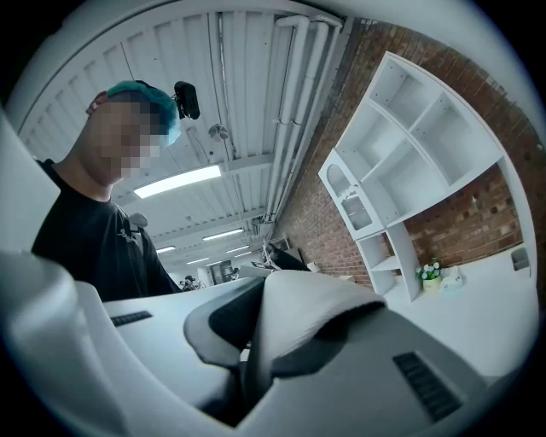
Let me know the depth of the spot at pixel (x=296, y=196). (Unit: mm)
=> 2447 mm
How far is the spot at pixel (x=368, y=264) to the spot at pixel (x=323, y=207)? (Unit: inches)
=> 39.8 in
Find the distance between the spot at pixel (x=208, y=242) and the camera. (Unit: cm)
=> 363.7 cm
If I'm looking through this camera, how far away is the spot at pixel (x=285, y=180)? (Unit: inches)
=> 85.5 in
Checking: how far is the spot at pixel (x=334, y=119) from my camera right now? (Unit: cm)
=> 104.5 cm
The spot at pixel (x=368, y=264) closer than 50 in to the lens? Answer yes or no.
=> Yes
